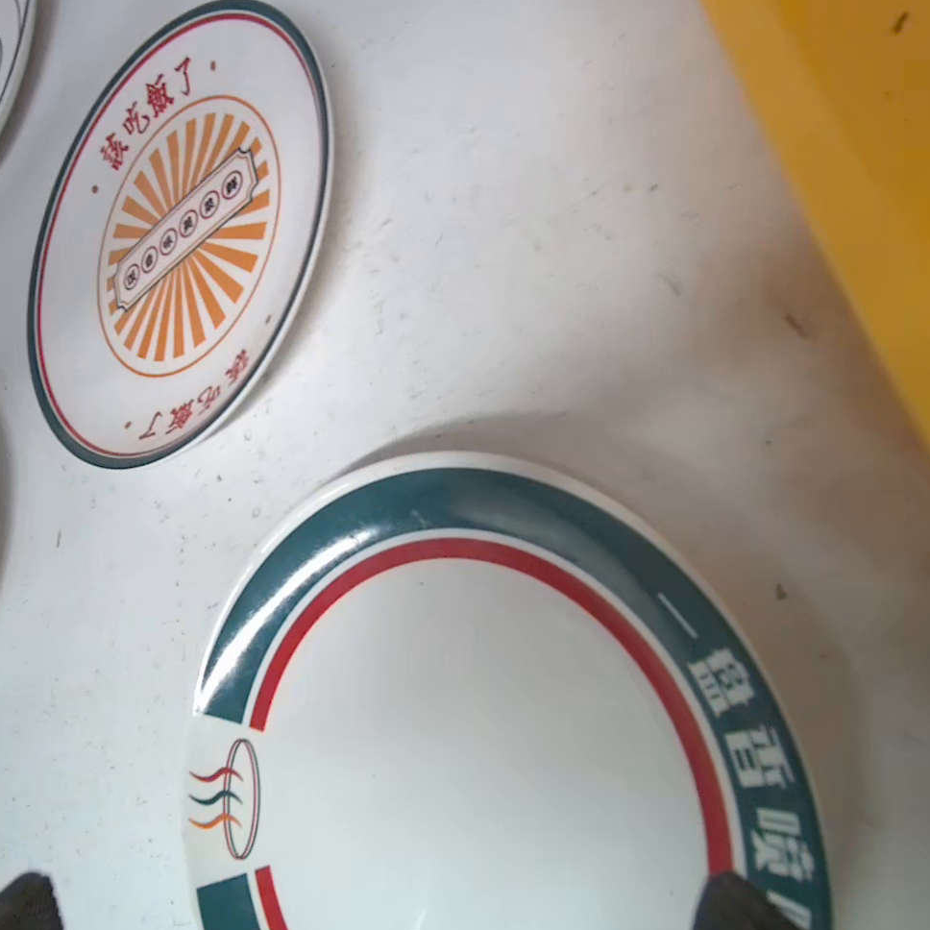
Q: Which lateral side of the teal-and-red-ringed plate at (456, 756), as seen in the photo, are the fingertips on?
A: left
Q: so is the sunburst plate at (178, 228) more than 5 inches from the fingertips in a straight line or what?
A: yes
Q: When the sunburst plate at (178, 228) is moved over to the teal-and-red-ringed plate at (456, 756), does it end up farther from the camera or closer to it?
A: closer
Q: In the image, does the sunburst plate at (178, 228) appear up or down from the teal-and-red-ringed plate at (456, 756)?
A: up
